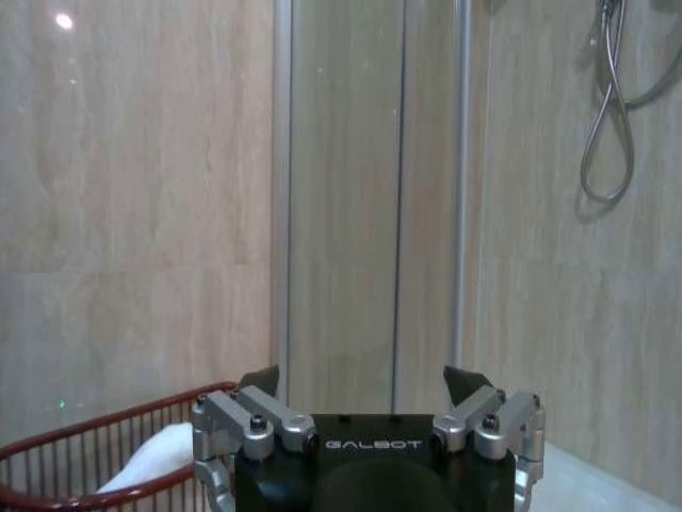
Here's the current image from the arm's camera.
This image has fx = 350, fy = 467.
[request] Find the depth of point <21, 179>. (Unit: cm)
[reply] 56.1 centimetres
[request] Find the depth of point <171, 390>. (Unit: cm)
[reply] 71.3 centimetres
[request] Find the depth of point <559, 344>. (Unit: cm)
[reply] 110.9 centimetres
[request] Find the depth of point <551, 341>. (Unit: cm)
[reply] 112.8 centimetres
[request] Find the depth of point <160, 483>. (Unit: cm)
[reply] 48.1 centimetres
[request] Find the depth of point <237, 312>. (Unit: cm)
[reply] 78.5 centimetres
